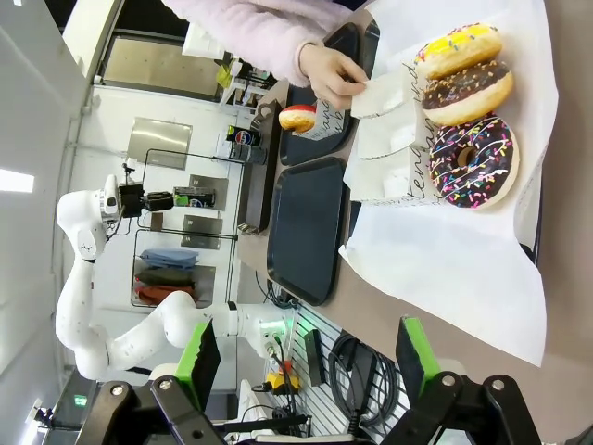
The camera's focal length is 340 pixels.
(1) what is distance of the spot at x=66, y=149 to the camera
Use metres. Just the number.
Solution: 2.78
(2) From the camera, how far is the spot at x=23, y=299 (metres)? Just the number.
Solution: 2.23
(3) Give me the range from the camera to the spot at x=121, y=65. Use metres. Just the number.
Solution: 3.11
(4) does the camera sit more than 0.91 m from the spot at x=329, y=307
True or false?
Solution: False.
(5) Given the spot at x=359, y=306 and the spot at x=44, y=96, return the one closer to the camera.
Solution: spot at x=359, y=306
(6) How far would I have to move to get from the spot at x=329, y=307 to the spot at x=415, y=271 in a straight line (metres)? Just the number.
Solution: 0.22
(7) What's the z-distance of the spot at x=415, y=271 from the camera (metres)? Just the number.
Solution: 0.35
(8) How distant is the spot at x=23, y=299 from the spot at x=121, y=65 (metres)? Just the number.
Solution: 2.63
